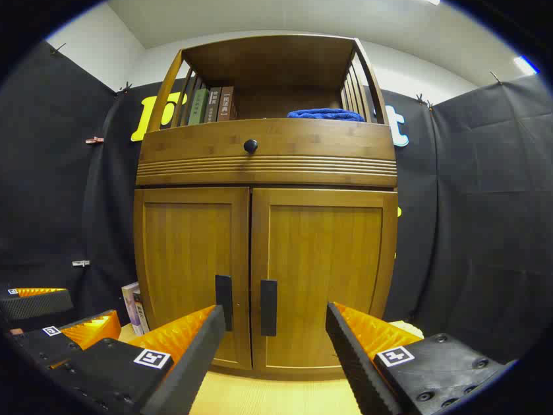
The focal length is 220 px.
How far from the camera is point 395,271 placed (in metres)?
0.927

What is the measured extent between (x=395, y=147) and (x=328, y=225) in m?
0.882

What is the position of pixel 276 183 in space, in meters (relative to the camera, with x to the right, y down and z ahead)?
(0.000, -0.050, 0.389)

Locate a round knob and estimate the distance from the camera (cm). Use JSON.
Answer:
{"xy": [250, 146], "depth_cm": 37.5}

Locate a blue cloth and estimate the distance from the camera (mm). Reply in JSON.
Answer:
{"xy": [325, 114], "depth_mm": 474}

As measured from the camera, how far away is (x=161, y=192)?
1.279 feet

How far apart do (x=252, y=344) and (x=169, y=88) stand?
793 millimetres

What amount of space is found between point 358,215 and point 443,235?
91.1cm

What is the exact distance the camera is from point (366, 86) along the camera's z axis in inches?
37.78

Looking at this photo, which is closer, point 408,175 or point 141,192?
point 141,192

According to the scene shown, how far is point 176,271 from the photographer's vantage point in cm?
38.7

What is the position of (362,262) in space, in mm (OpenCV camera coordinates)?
(161, 115, 358)

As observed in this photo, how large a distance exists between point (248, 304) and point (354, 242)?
0.814ft

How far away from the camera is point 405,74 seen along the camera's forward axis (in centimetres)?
98.2

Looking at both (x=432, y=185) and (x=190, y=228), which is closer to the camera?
(x=190, y=228)

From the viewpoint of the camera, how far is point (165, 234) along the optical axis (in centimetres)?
39.0

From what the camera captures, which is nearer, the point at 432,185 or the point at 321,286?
the point at 321,286

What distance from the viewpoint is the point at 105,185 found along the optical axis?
79.5cm

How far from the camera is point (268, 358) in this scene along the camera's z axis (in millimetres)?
369

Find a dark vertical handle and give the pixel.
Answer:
[223,303]

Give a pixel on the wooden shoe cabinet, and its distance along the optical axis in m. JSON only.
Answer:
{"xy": [265, 246], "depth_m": 0.374}
